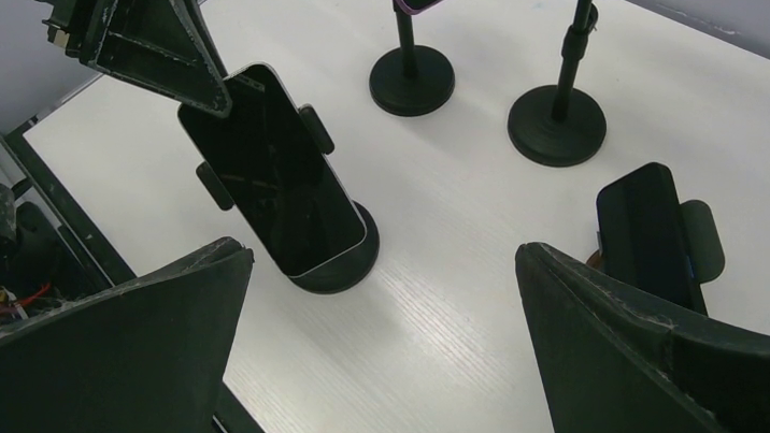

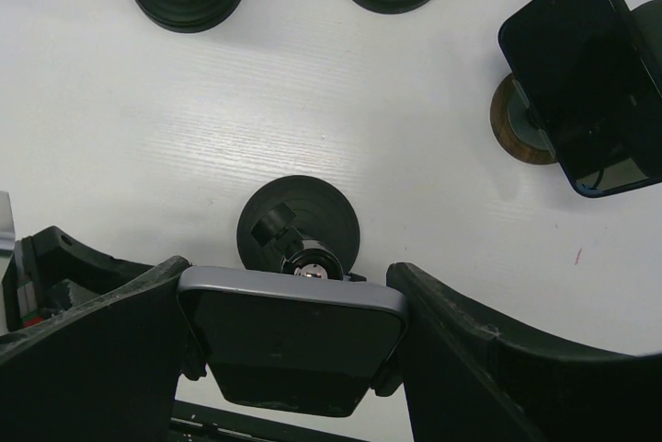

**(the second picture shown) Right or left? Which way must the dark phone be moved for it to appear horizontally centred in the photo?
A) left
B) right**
A

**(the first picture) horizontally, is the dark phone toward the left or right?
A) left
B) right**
B

